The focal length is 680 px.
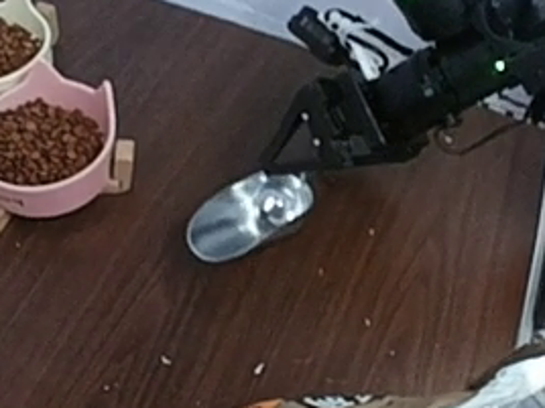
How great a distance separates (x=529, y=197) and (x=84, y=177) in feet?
1.332

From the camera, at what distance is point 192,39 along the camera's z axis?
0.723m

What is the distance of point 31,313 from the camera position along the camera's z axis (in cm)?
50.9

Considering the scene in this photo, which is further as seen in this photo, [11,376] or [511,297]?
[511,297]

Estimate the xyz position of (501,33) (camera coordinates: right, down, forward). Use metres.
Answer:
(0.152, -0.113, 0.427)

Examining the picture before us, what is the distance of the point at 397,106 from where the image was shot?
1.616 ft

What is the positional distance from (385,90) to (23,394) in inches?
13.78

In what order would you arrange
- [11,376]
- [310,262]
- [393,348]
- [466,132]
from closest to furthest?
[11,376] → [393,348] → [310,262] → [466,132]

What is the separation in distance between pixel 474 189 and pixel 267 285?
0.223 meters

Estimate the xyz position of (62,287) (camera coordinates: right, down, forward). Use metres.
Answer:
(-0.167, 0.068, 0.526)

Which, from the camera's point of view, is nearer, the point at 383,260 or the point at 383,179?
the point at 383,260

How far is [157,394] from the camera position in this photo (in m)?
0.479

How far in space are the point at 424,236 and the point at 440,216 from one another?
30 mm

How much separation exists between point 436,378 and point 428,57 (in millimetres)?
243

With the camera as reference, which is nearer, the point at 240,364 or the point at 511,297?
the point at 240,364

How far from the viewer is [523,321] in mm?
537

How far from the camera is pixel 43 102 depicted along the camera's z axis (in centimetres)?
58.8

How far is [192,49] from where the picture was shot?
714 millimetres

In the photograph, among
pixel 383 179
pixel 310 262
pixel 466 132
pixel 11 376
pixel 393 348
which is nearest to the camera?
pixel 11 376

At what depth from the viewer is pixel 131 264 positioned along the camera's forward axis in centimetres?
54.4

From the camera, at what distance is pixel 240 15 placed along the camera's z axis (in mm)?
781

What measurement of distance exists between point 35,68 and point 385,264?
349 millimetres

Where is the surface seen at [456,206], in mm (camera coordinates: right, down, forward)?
(167, 3, 609)
